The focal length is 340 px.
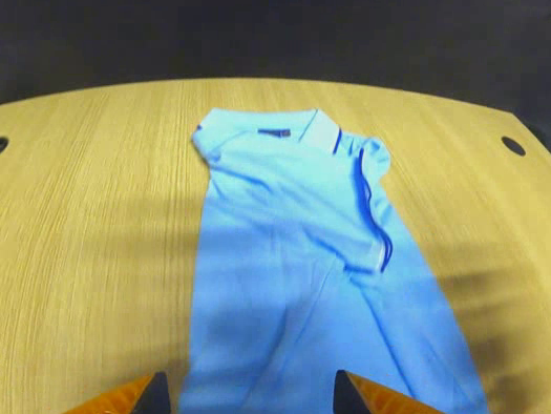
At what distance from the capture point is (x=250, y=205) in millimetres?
268

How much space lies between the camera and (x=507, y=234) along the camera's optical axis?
274mm

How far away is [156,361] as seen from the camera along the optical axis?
0.17 meters

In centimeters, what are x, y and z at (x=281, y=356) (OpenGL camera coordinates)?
(0.5, -10.2, -18.4)

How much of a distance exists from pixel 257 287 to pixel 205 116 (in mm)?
257

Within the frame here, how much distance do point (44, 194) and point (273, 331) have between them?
261 mm

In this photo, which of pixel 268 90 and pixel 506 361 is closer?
pixel 506 361

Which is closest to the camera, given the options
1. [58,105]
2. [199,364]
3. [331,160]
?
[199,364]

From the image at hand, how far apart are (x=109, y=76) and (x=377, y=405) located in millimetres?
536

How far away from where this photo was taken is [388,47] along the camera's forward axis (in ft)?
1.39

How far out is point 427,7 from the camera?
1.133 ft

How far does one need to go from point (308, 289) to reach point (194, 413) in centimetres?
11.6

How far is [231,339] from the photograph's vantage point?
19.1cm

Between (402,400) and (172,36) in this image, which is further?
(172,36)

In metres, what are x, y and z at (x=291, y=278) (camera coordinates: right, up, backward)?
(0.011, -0.055, -0.223)

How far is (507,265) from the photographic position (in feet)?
0.81

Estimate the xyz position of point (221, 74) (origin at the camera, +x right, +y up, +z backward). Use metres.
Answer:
(-0.075, 0.227, -0.462)

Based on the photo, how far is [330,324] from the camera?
20.0 centimetres

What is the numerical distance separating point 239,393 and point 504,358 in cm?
19.6

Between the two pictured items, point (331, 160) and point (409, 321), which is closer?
point (409, 321)

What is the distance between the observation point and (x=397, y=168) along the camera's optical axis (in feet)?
1.07

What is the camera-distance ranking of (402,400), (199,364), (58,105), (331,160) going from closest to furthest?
(402,400) < (199,364) < (331,160) < (58,105)

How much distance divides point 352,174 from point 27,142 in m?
0.40
